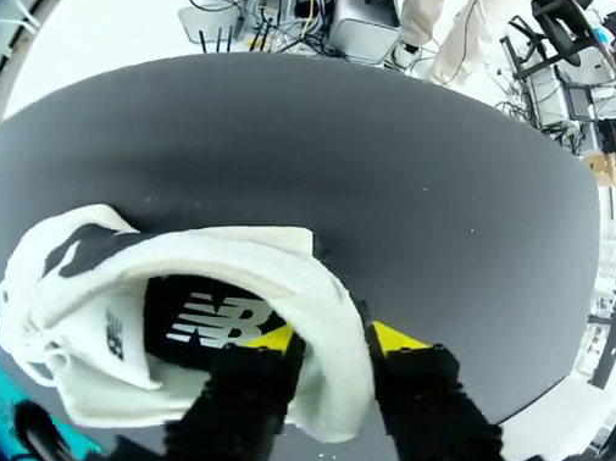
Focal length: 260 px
### The spot at <406, 65> is how far from the camera?
(A) 62.6 cm
(B) 94.2 cm
B

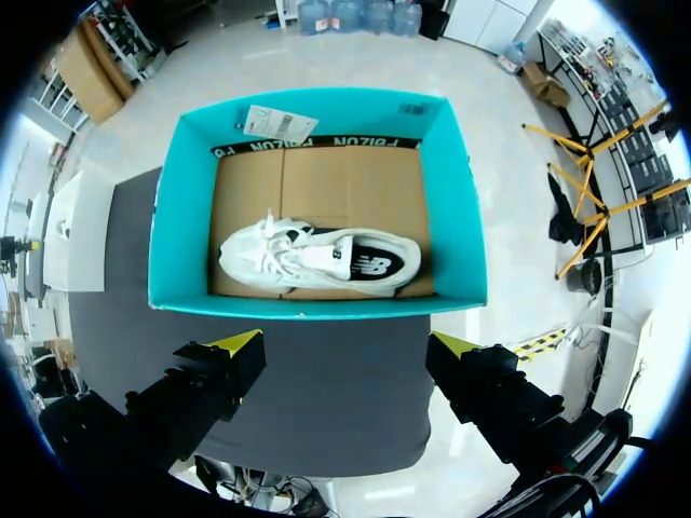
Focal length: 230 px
### The paper tag at <278, 124> is how far from the camera?
(A) 31.0 cm
(B) 51.7 cm
(C) 86.4 cm
A

